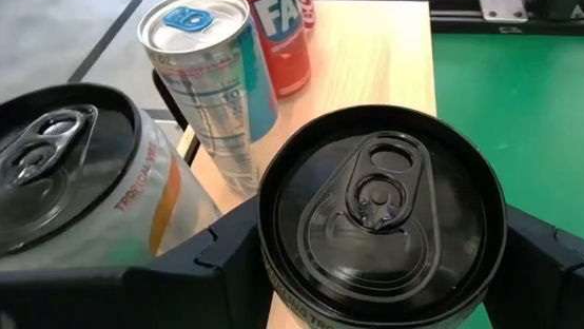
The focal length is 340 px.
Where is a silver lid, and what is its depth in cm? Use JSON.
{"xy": [196, 19], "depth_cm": 15.6}
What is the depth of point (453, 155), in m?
0.09
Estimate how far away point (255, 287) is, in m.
0.08
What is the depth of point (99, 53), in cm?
200.3
